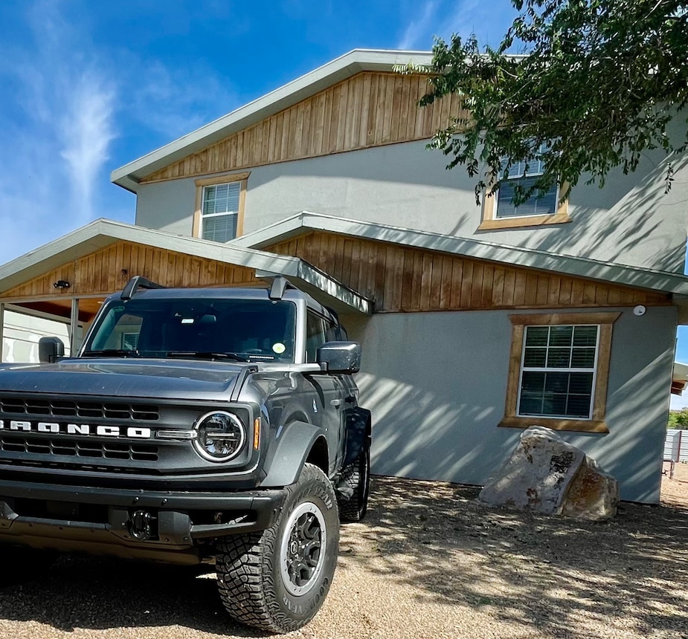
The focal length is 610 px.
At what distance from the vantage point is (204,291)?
472cm

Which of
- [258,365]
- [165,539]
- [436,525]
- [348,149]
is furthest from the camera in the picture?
[348,149]

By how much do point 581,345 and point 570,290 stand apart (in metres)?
0.85

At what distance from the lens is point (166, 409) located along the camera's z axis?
3052mm

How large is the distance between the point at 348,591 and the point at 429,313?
6354 mm

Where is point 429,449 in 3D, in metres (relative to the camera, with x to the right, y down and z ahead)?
(1.41, 2.15, 10.05)

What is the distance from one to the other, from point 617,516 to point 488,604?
4264 millimetres

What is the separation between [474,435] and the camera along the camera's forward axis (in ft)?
31.7

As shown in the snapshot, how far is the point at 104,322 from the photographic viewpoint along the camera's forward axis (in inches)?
185

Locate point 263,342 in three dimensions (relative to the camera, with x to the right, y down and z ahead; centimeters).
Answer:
(-58, 17, 436)

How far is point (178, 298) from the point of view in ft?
15.5

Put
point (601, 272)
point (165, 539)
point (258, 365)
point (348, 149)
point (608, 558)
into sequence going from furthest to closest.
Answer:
point (348, 149) → point (601, 272) → point (608, 558) → point (258, 365) → point (165, 539)

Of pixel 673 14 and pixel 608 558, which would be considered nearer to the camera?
pixel 608 558

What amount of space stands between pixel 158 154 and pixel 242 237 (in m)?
5.09

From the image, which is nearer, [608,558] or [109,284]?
[608,558]

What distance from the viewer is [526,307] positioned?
30.7 ft

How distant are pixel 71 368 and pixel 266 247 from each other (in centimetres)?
794

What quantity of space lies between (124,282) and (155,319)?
6.25m

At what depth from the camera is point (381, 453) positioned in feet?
34.2

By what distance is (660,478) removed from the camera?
8.48 m

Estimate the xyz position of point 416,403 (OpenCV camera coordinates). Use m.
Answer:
(1.22, 1.41, 10.17)

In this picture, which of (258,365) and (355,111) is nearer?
(258,365)

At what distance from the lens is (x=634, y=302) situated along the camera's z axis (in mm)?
8760
